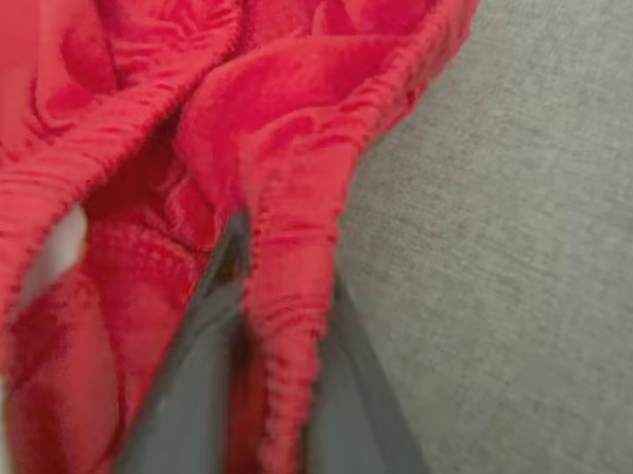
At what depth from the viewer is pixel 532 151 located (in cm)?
10.3

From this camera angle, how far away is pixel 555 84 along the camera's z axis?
4.28 inches

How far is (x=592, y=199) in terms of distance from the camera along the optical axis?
0.100 m

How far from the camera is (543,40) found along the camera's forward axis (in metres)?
0.113

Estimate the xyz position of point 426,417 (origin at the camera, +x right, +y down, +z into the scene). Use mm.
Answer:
(19, 31, 87)

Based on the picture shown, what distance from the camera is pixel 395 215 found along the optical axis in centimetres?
9.9

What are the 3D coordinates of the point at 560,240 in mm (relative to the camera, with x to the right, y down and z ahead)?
(46, 0, 97)

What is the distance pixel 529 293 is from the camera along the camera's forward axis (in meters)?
0.094

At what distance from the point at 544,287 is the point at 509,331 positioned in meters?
0.011

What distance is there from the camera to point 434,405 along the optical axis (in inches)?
3.46

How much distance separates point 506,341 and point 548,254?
0.019 m

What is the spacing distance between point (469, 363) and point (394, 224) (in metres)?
0.028

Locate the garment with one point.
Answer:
(19, 77)

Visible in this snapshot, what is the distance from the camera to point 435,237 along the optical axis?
98 mm

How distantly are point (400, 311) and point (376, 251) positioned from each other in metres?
0.012
